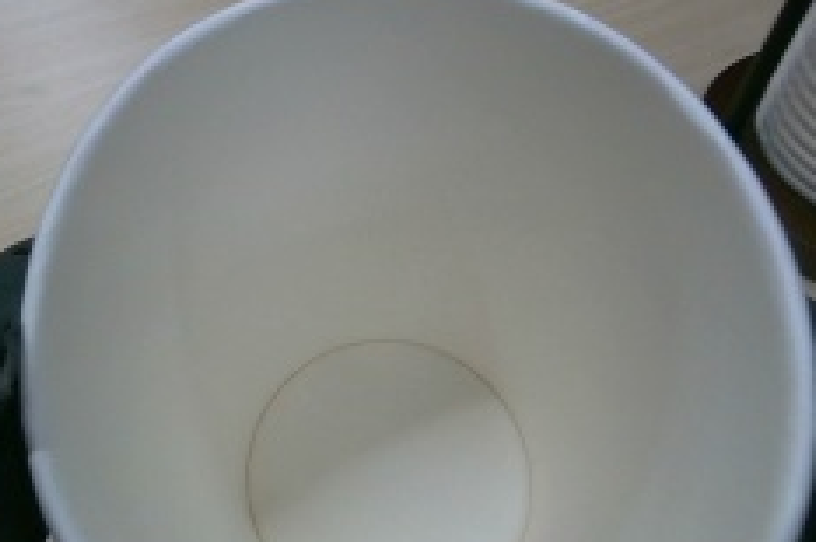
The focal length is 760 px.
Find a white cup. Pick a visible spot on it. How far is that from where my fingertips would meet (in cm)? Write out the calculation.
Where the fingertips would meet: pixel (362, 267), depth ≈ 11.4 cm
White cup: pixel (418, 351), depth ≈ 14.3 cm
Forward = object depth - fingertip depth = 14.3 - 11.4 = 2.9 cm
Right of the fingertips ≈ 1.3 cm
Down from the fingertips ≈ 1.8 cm
Total distance = sqrt(forward^2 + right^2 + down^2) = sqrt(2.9^2 + 1.3^2 + 1.8^2) = 3.7 cm
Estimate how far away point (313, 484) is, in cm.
12.9
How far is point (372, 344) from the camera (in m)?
0.146
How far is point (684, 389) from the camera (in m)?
0.080
